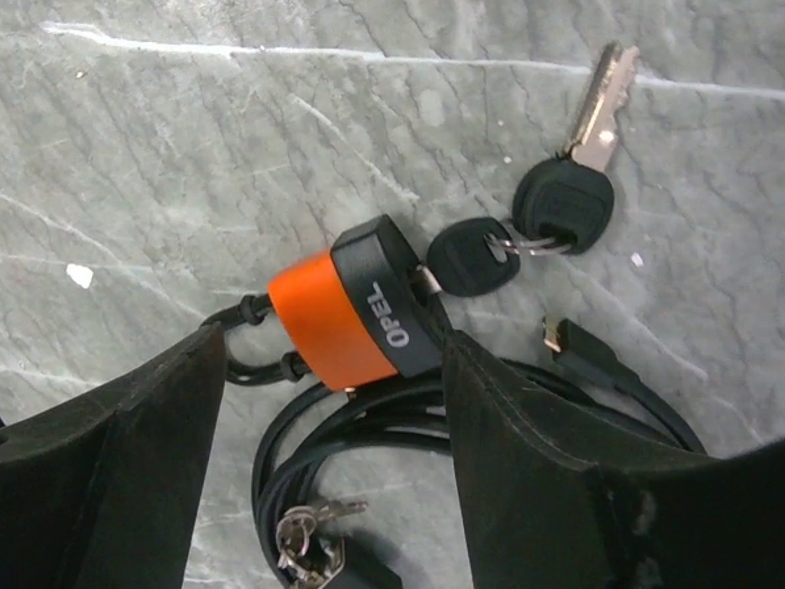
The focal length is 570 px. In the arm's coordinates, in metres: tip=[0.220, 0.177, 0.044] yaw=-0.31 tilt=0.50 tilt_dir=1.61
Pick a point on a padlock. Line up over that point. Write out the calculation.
Padlock: pixel (342, 320)
Spot straight below the gripper: (342, 314)
Offset right in the image ≈ 0.000 m
Offset up in the image ≈ -0.001 m
Image right, in the arm's axes = (cos(yaw), sin(yaw)) = (cos(-0.31), sin(-0.31)) = (0.952, -0.305)
Image up, in the arm's axes = (-sin(yaw), cos(yaw)) = (0.305, 0.952)
Move = offset right × image right + offset up × image up = 0.000 × (0.952, -0.305) + (-0.001) × (0.305, 0.952) = (0.000, -0.001) m
New position = tip + move = (0.220, 0.177) + (0.000, -0.001) = (0.220, 0.176) m
Length of the move = √(0.000² + (-0.001)²) = 0.001 m
Lined up before the move (within 0.02 m)? 0.001 < 0.02, so yes
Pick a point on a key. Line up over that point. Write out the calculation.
Key: pixel (568, 195)
Spot straight below the gripper: (342, 314)
Offset right in the image ≈ 0.059 m
Offset up in the image ≈ 0.036 m
Image right, in the arm's axes = (cos(yaw), sin(yaw)) = (cos(-0.31), sin(-0.31)) = (0.952, -0.305)
Image up, in the arm's axes = (-sin(yaw), cos(yaw)) = (0.305, 0.952)
Move = offset right × image right + offset up × image up = 0.059 × (0.952, -0.305) + 0.036 × (0.305, 0.952) = (0.067, 0.016) m
New position = tip + move = (0.220, 0.177) + (0.067, 0.016) = (0.287, 0.193) m
Length of the move = √(0.067² + 0.016²) = 0.069 m
Lined up before the move (within 0.02 m)? 0.069 ≥ 0.02, so no
